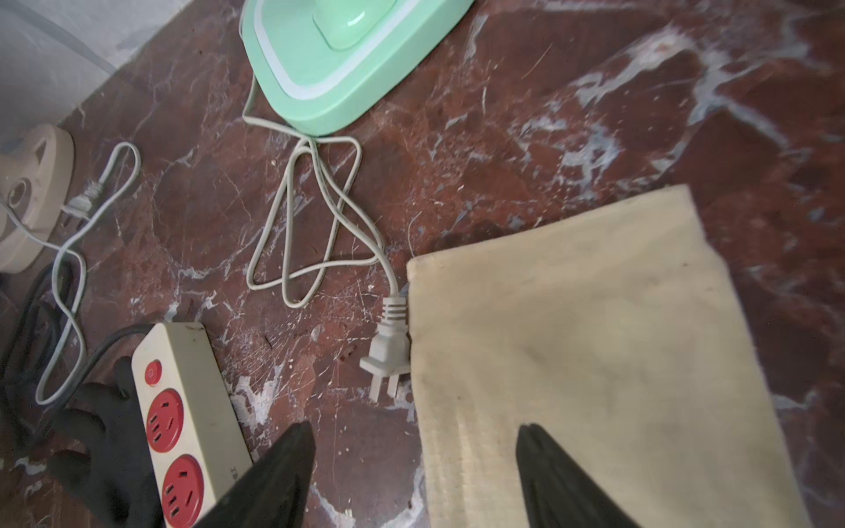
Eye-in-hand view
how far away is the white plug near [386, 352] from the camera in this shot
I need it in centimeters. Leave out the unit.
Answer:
15.2
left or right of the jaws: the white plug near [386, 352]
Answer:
left
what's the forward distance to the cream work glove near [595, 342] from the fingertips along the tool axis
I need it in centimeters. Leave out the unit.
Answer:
3.8
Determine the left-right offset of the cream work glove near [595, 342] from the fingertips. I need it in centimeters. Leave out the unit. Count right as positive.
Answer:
7.7
